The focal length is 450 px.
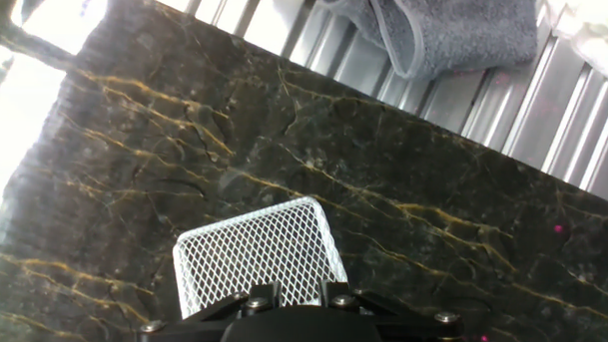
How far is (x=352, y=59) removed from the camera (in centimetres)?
36.3

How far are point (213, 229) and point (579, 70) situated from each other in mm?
337

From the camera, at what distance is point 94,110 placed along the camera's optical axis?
34.1cm

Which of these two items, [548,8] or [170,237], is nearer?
[170,237]

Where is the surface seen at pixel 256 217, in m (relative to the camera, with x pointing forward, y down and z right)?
(0.354, 0.037, -0.038)

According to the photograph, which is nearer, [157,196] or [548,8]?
[157,196]

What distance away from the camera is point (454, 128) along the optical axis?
14.74 inches

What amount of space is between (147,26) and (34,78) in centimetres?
9.1

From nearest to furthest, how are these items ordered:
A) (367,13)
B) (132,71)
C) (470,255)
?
(367,13) → (132,71) → (470,255)

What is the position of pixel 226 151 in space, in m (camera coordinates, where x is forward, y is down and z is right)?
(0.353, -0.016, -0.061)

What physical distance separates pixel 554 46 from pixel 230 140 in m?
0.28

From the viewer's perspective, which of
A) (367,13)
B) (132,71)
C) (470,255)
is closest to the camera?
(367,13)

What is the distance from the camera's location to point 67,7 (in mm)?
337

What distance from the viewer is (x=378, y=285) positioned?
37.0 cm

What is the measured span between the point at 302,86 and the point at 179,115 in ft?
0.32

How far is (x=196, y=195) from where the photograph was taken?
35.2 cm

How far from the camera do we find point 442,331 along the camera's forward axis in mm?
120

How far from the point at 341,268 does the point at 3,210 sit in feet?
0.83

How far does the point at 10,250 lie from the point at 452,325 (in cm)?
33.7

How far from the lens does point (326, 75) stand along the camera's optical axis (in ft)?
1.18

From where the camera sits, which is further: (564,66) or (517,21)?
(564,66)

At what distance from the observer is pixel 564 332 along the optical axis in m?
0.39

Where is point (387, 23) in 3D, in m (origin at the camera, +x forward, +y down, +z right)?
(0.333, -0.109, 0.062)
